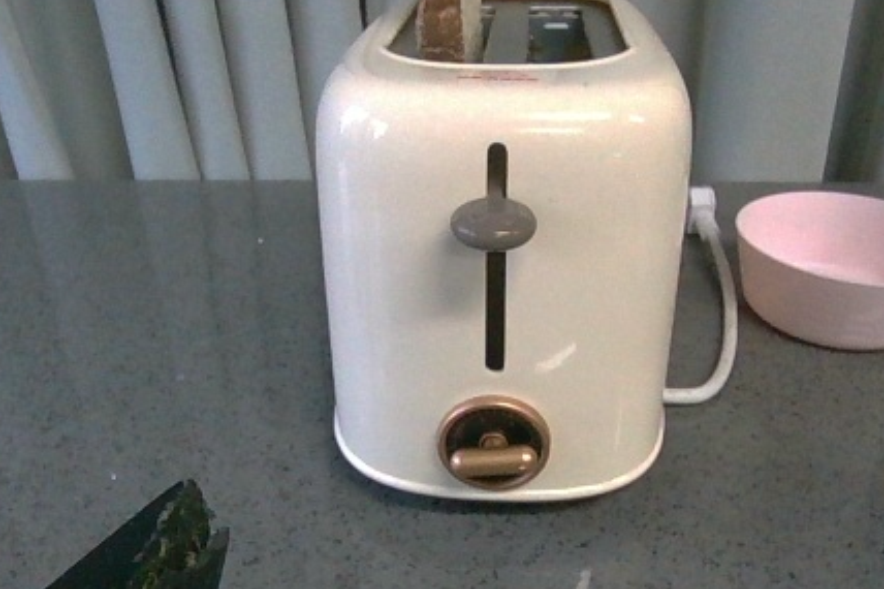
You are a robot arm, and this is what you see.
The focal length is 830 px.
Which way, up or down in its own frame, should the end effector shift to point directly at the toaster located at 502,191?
down
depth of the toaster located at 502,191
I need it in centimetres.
24.6
